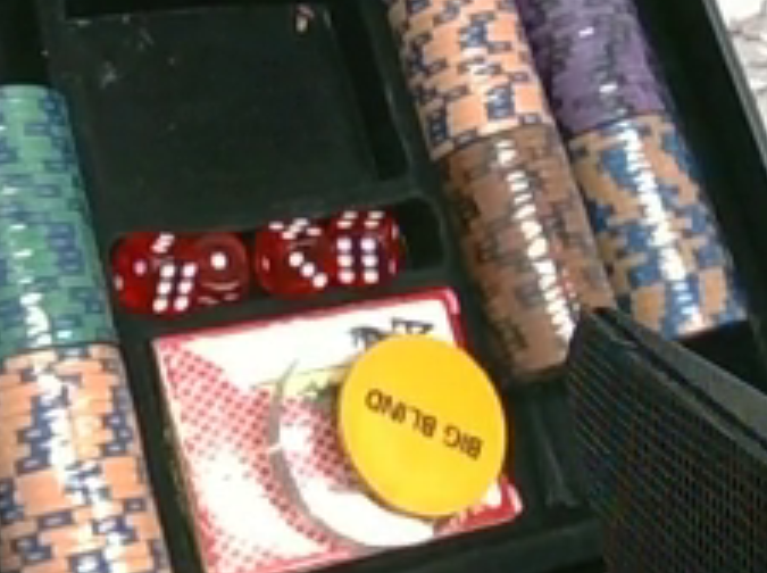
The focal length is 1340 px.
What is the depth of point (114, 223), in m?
0.365
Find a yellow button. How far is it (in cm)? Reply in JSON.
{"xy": [424, 431], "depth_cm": 34.6}
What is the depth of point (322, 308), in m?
0.369
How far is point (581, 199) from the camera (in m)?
0.410
